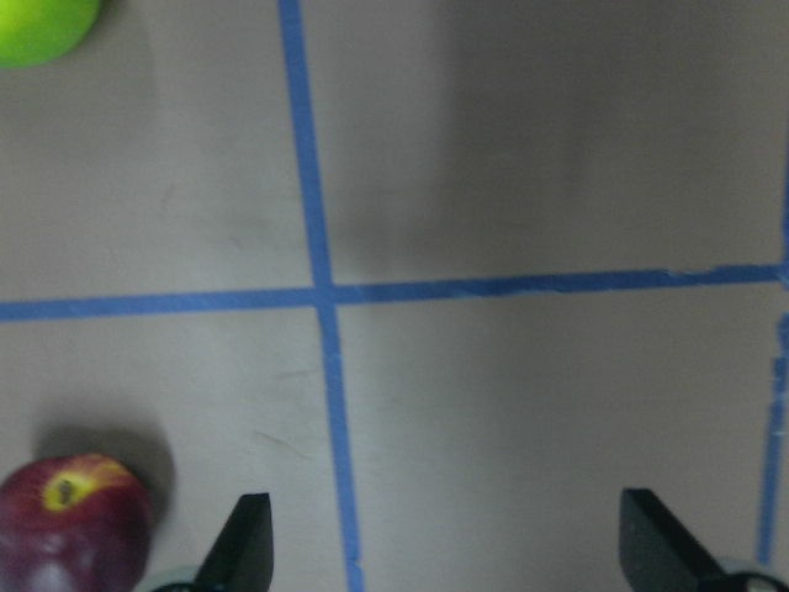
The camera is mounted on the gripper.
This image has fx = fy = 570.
Q: Tell me the horizontal and vertical moves to align the end effector with the green apple at column 40, row 30. A rough figure will do.
A: Left 14cm, up 15cm
Q: What forward distance along the approach axis separates the fingertips from the green apple at column 40, row 30? A rough figure will do.
A: 6cm
